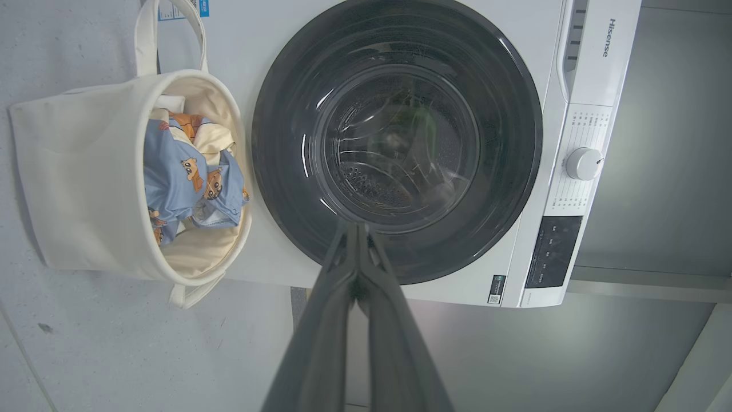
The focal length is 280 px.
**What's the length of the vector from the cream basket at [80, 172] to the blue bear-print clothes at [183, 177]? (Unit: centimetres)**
11.1

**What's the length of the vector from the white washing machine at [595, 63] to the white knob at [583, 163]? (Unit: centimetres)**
15.7

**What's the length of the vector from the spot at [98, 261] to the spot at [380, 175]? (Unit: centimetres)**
43.7

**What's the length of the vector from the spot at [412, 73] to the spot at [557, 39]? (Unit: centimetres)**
22.3

